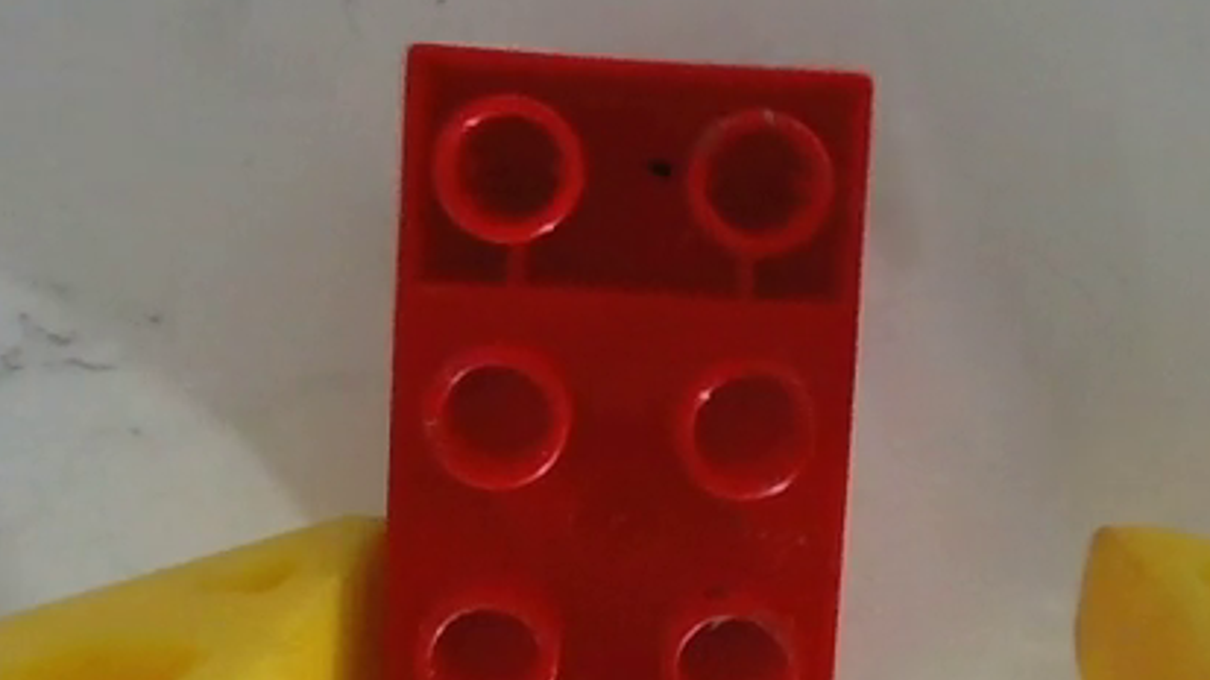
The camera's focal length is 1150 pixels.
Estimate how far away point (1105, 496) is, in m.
0.10
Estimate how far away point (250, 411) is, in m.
0.10
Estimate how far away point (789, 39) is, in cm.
9.6
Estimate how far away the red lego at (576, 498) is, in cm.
7.5
